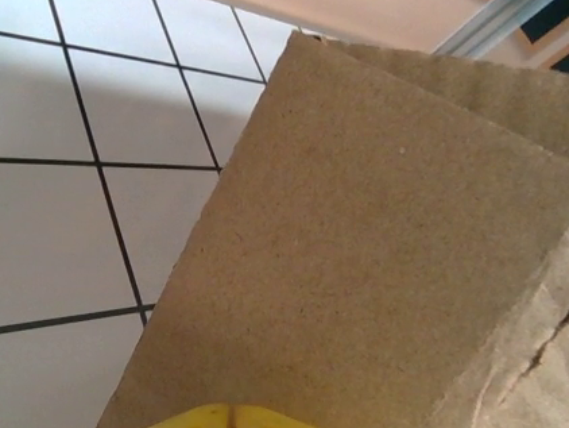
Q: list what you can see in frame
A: I can see a cardboard piece with torn edges, a tiled surface with dark lines, and the tip of something at the bottom edge.
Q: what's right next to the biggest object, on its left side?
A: a tiled surface
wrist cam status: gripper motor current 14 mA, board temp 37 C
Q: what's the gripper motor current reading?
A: 14 mA
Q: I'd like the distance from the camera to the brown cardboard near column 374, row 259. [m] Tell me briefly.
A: 0.088 metres from the camera.
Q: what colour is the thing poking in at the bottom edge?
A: It's yellow.
